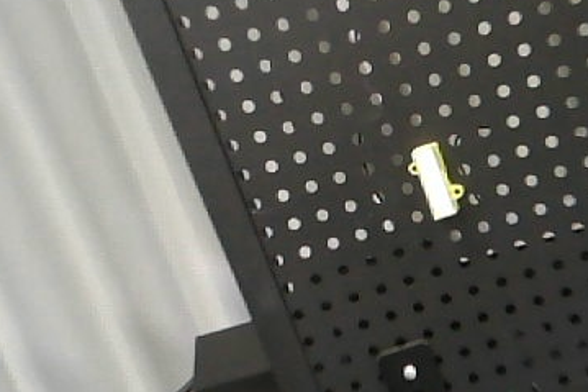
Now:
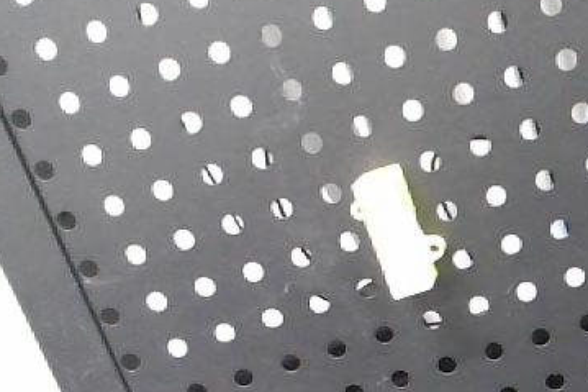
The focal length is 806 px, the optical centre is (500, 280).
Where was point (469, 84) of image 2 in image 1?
[478, 95]
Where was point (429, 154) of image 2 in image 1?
[454, 136]
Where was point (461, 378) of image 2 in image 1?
[472, 271]
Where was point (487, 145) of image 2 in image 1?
[488, 131]
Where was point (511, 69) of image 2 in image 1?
[501, 87]
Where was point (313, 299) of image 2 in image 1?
[386, 223]
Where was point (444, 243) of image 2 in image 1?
[463, 189]
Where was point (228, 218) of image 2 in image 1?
[337, 174]
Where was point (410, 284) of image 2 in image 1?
[443, 214]
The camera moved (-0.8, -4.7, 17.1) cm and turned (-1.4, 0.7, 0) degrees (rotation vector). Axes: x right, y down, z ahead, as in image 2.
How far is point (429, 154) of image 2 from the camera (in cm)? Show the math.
Match in image 1: (454, 136)
Lens distortion: small
Without the rotation = (454, 136) rotated by (1.4, -0.7, 0) degrees = (444, 115)
Disparity in y = 115 - 154 = -39 px
Pixels from centre = 115 - 280 = -165 px
Depth = (focal length * move down - pixels from centre * move ahead) / disparity = (806 * (-4.7) - (-165) * 17.1) / (-39) = (-3788.2 - (-2821.5)) / (-39) = -966.7 / (-39) = 24.8 cm
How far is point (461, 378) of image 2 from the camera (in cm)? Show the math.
Match in image 1: (472, 271)
Lens distortion: small
Without the rotation = (472, 271) rotated by (1.4, -0.7, 0) degrees = (462, 251)
Disparity in y = 251 - 378 = -127 px
Pixels from centre = 251 - 280 = -29 px
Depth = (focal length * move down - pixels from centre * move ahead) / disparity = (806 * (-4.7) - (-29) * 17.1) / (-127) = (-3788.2 - (-495.9)) / (-127) = -3292.3 / (-127) = 25.9 cm
